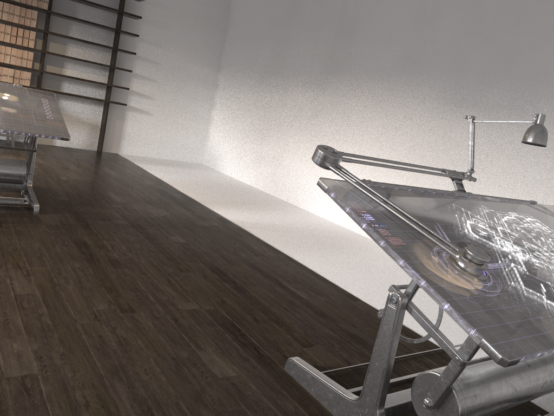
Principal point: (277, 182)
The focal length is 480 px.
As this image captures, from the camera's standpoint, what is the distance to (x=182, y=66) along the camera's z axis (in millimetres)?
8103

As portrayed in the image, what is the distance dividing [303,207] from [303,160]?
62 cm

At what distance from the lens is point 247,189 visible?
6.90 m

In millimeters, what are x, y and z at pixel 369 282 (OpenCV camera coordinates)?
(721, 777, 3744)

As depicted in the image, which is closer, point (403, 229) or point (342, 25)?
point (403, 229)

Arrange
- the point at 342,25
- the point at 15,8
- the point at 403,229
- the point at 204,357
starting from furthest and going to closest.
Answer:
the point at 15,8, the point at 342,25, the point at 204,357, the point at 403,229

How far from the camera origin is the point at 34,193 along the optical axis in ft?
12.9

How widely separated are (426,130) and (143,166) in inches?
163

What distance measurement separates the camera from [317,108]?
6.24 meters

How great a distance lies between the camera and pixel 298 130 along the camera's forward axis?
6521 mm

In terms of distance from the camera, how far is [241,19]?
315 inches

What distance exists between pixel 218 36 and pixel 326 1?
2.67m

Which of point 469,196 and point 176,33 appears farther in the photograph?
point 176,33

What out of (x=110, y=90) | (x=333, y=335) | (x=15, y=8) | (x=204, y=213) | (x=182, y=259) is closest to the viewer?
(x=333, y=335)

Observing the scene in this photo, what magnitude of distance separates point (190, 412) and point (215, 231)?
8.50 ft

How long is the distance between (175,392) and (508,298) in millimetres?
1258

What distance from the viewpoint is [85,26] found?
7124 millimetres

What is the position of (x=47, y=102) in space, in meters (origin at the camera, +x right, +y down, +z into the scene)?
(-1.98, -0.69, 4.13)

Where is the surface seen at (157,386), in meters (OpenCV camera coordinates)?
(-0.46, 0.79, 1.86)

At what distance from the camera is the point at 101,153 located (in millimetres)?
7447

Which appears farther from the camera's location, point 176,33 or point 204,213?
point 176,33

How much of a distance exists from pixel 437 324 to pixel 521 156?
2.92m

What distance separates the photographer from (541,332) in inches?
56.5
